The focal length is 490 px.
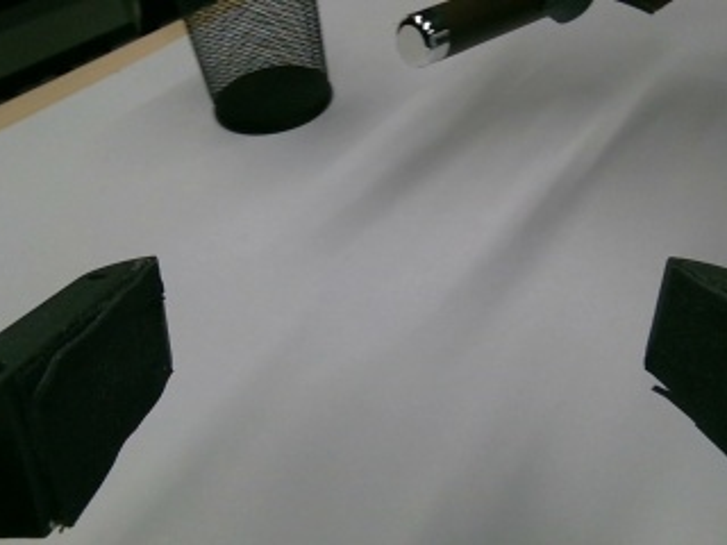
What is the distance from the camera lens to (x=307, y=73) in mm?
309

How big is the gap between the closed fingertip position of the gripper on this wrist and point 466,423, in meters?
0.086

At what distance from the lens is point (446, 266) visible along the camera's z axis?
0.226 meters

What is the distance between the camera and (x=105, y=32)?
1518 millimetres

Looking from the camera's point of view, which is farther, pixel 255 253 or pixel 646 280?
pixel 255 253

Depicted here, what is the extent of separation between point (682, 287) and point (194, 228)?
235 millimetres

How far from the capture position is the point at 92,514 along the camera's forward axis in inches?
6.62

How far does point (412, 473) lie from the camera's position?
0.165 m

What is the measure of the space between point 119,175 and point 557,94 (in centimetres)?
28.2

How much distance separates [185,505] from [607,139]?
0.906ft

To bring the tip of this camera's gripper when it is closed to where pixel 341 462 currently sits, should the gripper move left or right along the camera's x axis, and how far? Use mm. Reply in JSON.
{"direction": "left", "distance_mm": 19}

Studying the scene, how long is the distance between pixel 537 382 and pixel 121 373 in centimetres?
15.0

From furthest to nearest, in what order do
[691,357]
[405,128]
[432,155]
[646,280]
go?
[405,128]
[432,155]
[646,280]
[691,357]

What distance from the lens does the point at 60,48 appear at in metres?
1.465

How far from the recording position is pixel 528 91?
32.2 centimetres

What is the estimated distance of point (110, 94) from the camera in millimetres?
383

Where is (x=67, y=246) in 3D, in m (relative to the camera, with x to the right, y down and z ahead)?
(-0.158, -0.014, 0.265)

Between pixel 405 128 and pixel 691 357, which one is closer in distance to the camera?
pixel 691 357

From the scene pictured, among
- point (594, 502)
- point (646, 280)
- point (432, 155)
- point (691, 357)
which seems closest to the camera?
point (691, 357)

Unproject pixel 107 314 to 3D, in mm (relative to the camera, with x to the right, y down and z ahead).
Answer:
(-38, 6, 74)

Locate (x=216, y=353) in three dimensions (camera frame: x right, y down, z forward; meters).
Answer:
(-0.061, 0.034, 0.208)

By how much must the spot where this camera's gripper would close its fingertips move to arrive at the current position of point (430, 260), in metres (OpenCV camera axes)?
(0.019, -0.008, 0.119)

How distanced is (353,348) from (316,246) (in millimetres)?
64

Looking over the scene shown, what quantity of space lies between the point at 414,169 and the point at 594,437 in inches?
6.62

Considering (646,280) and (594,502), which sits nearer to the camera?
(594,502)

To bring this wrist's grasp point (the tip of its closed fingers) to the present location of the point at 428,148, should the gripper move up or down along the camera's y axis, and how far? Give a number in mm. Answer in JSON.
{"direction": "up", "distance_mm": 75}

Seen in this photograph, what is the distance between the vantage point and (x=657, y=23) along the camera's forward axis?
36.9 centimetres
